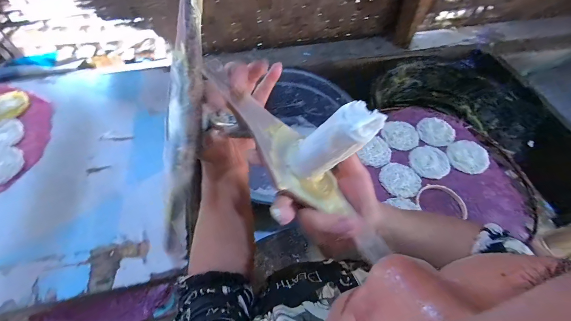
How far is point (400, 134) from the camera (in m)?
0.603
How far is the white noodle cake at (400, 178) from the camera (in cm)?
54.3
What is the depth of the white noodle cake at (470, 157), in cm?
57.3
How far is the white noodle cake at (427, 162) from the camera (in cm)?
57.0
